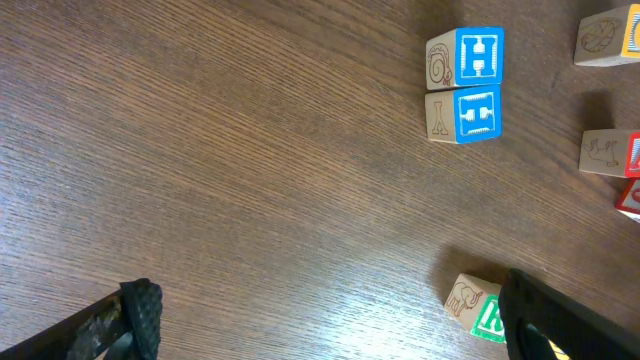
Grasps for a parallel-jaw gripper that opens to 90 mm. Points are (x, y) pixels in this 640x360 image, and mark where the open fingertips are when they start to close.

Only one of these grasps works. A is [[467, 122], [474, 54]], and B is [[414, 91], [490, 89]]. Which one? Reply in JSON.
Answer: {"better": "B", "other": "too_narrow"}

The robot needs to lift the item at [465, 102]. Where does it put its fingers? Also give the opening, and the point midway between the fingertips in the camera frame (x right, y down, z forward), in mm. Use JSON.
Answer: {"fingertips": [[441, 151], [460, 24]], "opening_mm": 78, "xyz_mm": [82, -57, 202]}

